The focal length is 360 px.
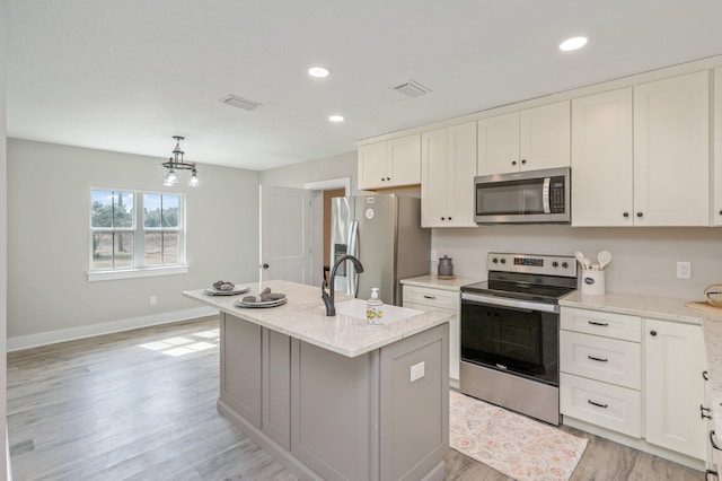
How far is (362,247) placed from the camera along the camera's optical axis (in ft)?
12.0

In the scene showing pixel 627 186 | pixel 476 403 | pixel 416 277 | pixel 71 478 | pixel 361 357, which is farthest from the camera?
pixel 416 277

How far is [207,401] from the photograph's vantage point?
3.00 meters

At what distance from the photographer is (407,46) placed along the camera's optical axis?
204 centimetres

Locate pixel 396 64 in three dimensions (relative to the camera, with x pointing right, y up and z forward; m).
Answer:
(0.22, 1.10, 2.27)

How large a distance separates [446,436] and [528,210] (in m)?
1.77

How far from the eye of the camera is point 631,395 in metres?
2.29

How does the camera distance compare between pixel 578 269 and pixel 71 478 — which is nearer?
pixel 71 478

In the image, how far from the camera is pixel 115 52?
6.96ft

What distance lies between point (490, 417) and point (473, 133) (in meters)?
2.32

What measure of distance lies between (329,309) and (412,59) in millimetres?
1573

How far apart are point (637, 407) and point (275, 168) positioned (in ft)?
17.9

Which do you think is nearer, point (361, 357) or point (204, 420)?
point (361, 357)

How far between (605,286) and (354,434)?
89.3 inches

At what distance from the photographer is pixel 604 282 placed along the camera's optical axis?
2.77 m

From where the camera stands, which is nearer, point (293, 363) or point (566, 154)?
point (293, 363)

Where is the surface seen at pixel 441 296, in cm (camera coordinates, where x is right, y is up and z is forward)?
(71, -49, 321)

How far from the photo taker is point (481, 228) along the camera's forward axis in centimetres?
354

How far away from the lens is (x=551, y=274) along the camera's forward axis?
10.1 ft

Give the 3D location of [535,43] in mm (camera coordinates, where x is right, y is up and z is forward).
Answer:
(961, 1085, 1999)

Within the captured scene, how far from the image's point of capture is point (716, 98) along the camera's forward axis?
2.15 meters

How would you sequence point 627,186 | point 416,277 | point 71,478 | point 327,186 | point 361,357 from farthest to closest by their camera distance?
point 327,186, point 416,277, point 627,186, point 71,478, point 361,357

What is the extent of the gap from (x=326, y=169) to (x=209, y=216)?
2145 millimetres
